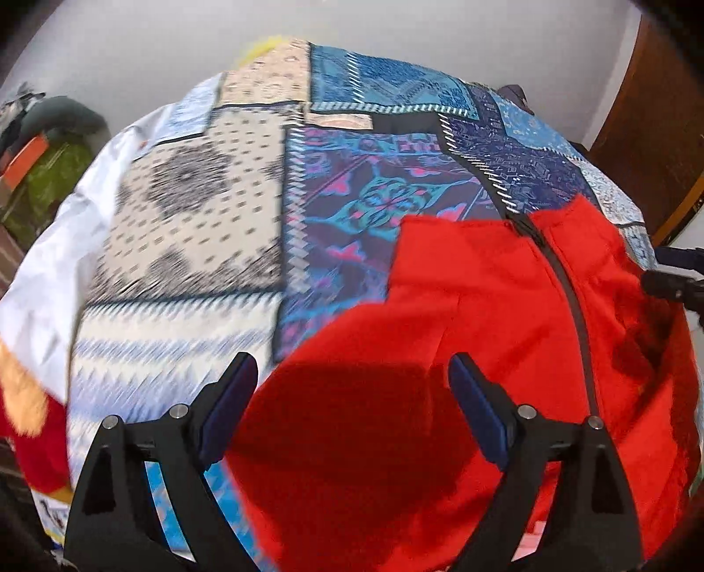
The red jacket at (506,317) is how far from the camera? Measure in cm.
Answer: Roughly 14.5 centimetres from the viewpoint.
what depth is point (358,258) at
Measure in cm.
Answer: Looks like 21.8 centimetres.
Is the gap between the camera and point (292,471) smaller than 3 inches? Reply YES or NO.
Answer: NO.
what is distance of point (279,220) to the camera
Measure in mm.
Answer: 240 millimetres or so.
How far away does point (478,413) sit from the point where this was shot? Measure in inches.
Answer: Roughly 3.1 inches from the viewpoint.
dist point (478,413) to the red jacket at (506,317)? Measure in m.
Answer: Somewhere around 0.086 metres.
